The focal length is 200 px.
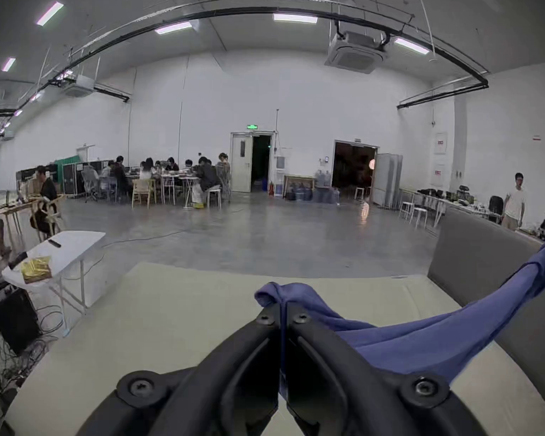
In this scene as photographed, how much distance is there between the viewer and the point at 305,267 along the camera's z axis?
2.286m

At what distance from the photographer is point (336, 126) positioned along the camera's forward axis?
6.238 m

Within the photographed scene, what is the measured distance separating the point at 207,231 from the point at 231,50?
6.629 meters

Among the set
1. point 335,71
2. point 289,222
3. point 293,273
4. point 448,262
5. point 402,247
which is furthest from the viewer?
point 335,71

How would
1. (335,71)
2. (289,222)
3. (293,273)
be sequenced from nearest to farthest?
1. (293,273)
2. (289,222)
3. (335,71)

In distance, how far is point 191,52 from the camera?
5462 mm

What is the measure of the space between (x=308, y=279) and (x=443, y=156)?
26.186 feet

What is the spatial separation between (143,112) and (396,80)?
984.0 centimetres

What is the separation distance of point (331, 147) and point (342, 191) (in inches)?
71.34

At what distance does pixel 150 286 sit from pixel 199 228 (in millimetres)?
2437

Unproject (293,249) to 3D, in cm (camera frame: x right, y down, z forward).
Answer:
(28.7, 44.4, 279.9)

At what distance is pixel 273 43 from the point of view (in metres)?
5.090

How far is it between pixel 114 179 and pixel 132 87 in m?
4.942

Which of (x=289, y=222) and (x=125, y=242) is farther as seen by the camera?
(x=289, y=222)

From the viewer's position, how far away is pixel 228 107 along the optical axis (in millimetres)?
6172

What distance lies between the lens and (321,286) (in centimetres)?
106.8

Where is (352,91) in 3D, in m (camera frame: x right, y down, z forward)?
(2.783, -4.474, 5.824)

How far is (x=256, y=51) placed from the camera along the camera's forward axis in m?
5.505

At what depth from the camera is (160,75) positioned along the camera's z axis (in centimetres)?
575.4

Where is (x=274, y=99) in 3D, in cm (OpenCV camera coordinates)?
(4.6, -398.9, 605.8)

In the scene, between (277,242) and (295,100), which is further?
(295,100)

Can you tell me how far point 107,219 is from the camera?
331.8 cm

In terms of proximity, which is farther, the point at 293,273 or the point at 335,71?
the point at 335,71
